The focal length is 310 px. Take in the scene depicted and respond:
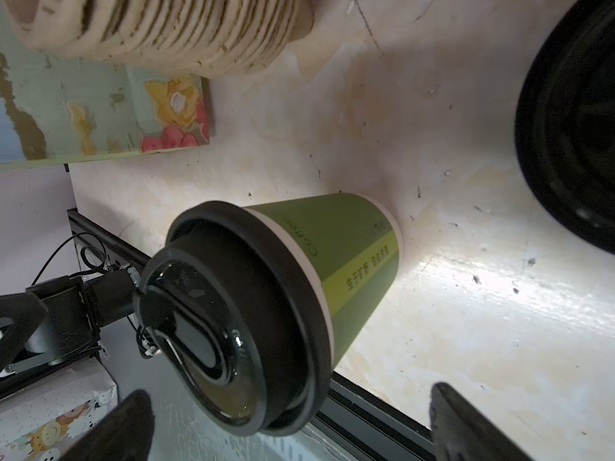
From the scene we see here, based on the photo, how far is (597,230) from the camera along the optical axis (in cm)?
10.8

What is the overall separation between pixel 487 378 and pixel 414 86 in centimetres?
15.5

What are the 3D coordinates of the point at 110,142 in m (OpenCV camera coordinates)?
(-0.141, -0.058, 0.212)

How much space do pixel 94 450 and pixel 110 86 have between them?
0.727ft

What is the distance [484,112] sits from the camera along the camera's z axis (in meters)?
0.149

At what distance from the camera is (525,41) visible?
0.440 ft

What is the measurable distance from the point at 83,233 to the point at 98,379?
1.131ft

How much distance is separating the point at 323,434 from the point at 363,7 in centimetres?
30.1

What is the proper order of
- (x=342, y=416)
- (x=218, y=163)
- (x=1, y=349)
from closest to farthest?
(x=1, y=349) < (x=342, y=416) < (x=218, y=163)

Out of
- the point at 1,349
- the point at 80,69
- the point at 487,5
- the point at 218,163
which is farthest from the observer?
the point at 218,163

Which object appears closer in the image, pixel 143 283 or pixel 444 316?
pixel 143 283

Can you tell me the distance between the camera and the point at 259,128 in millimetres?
237

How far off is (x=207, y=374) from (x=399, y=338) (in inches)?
5.40

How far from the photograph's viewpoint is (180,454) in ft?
1.714

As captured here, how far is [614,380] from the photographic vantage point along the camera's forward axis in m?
0.144

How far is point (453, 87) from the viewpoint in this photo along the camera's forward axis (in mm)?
154

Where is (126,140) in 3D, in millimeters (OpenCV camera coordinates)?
(-135, -62, 220)

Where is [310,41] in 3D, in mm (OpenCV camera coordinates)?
(1, -111, 194)

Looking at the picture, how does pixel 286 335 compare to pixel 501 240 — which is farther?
pixel 501 240

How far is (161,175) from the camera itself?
34.5 centimetres

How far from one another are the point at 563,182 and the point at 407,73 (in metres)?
0.089

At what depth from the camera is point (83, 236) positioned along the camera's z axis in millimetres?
579

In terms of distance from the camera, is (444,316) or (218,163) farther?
(218,163)
